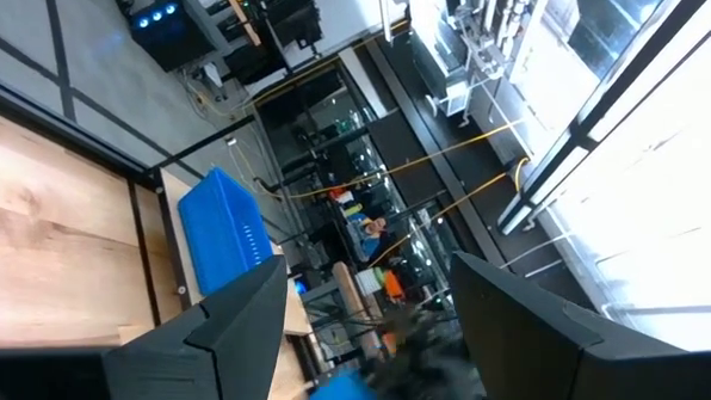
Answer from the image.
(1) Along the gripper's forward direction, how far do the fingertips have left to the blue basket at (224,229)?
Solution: Around 29.0 cm
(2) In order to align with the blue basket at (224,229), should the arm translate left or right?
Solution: Left
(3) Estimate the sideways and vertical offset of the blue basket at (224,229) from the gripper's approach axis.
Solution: Left 12.9 cm and down 11.4 cm
